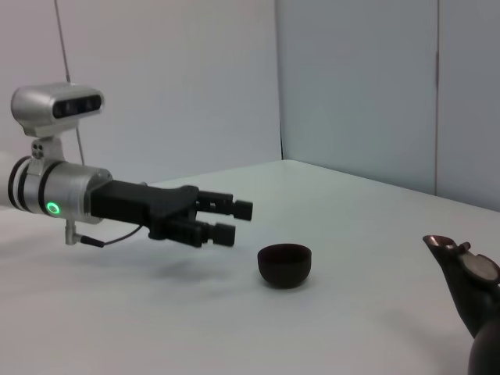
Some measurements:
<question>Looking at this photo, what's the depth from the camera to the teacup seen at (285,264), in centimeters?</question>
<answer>42.2</answer>
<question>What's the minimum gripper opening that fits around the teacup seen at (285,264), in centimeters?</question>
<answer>4.8</answer>
